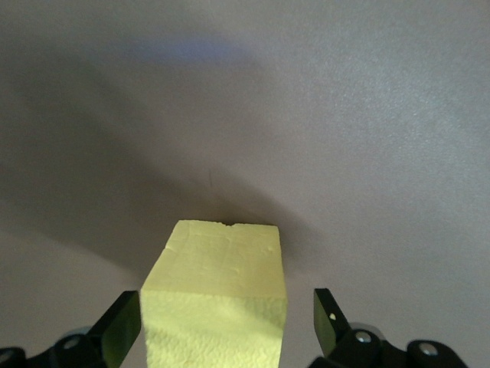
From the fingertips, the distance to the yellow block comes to 2.0 inches.
